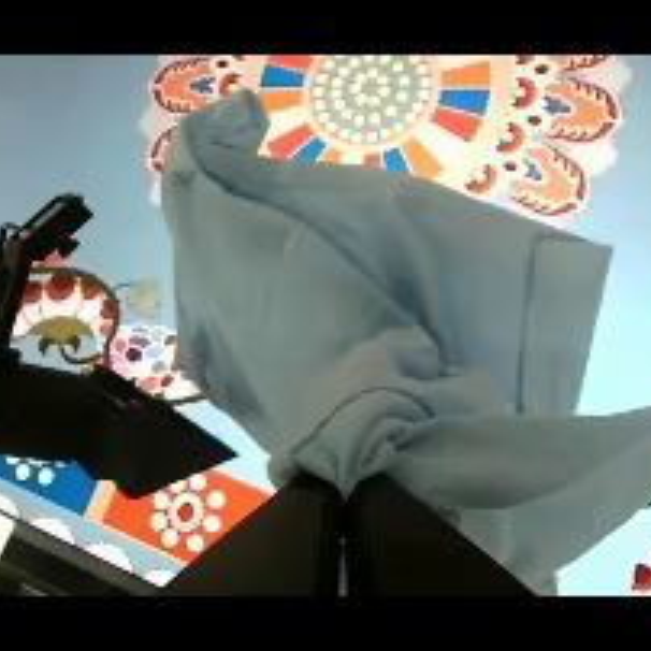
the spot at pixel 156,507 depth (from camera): 24 inches.
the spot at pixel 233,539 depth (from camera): 4 inches.
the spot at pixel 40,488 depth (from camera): 25 inches.
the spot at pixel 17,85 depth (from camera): 29 inches.
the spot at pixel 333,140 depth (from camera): 26 inches.
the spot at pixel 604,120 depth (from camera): 24 inches.
